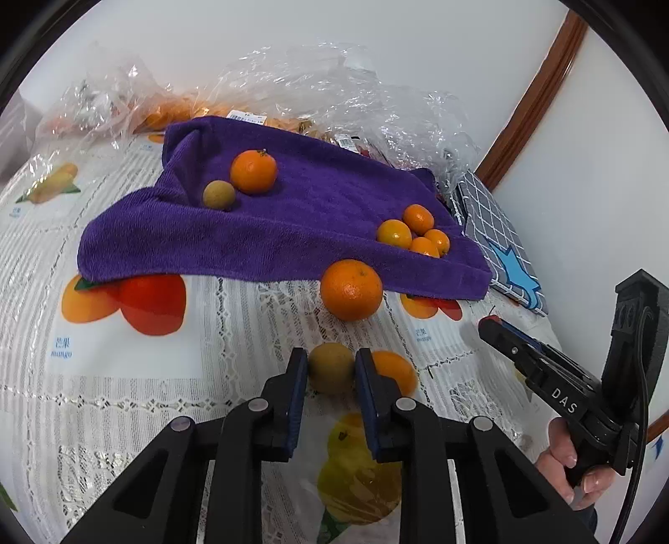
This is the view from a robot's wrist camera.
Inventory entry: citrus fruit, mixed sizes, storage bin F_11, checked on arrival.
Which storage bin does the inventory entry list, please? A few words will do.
Storage bin F_11
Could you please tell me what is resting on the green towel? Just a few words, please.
The towel is purple; round fruits rest on it.
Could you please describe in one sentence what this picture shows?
A black gripper reaches toward a brownish round fruit on a fruit-patterned tablecloth, with orange fruits, a purple towel and clear plastic bags behind it, and a hand holding a black handheld device at the right.
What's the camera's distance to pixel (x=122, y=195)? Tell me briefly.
15.1 centimetres or so.
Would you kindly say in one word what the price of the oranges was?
Unknown
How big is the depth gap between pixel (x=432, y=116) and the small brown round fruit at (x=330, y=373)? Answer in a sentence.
That's about 19.8 centimetres.
